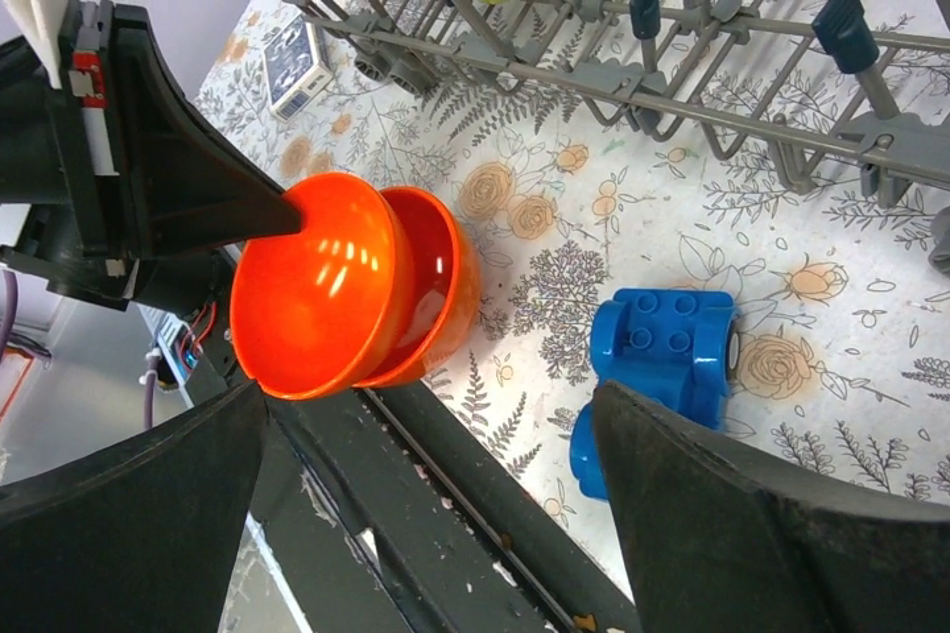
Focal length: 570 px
**Is the orange bowl at (321, 297) left or right of the robot hand? Return JSON.**
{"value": "left"}

**how far do I still have to push forward to be even with the orange bowl at (321, 297)
(Unit: cm) Return JSON.**
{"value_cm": 13.3}

